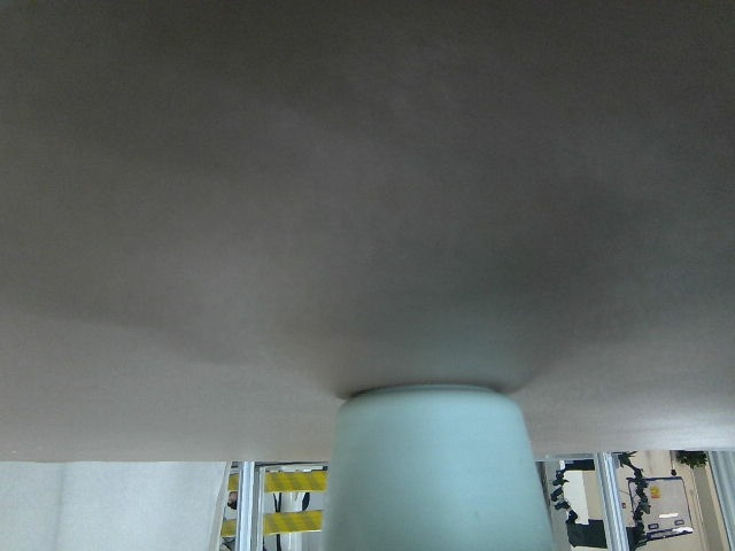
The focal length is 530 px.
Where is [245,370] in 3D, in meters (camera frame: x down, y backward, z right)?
(0.022, -0.127, -0.029)

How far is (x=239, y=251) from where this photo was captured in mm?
62

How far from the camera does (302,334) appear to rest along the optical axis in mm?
97

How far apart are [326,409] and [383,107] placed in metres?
0.174

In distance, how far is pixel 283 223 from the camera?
0.180 ft

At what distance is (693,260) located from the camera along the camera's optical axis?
65 mm

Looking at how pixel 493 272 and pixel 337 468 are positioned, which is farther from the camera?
pixel 337 468

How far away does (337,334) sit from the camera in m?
0.097

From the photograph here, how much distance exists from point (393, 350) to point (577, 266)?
0.163 feet

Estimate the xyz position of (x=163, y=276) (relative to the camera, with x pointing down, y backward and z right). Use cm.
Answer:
(0.0, -6.9, -2.6)

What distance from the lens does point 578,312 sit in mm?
86

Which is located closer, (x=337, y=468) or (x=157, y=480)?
(x=337, y=468)

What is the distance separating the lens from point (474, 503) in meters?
0.129

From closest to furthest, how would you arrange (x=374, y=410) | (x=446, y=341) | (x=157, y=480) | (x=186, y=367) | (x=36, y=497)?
(x=446, y=341), (x=186, y=367), (x=374, y=410), (x=36, y=497), (x=157, y=480)

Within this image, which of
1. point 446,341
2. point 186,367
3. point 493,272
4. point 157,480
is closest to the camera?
point 493,272

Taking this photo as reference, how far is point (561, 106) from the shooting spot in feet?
0.127

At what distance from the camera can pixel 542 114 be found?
40 mm

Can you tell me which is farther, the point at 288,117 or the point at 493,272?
the point at 493,272

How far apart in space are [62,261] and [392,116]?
0.046 metres

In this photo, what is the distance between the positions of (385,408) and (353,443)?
0.013m

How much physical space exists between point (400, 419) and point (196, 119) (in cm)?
11.6

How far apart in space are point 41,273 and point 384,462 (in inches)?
3.76

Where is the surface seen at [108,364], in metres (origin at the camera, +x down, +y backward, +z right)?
(0.019, -0.119, -0.058)
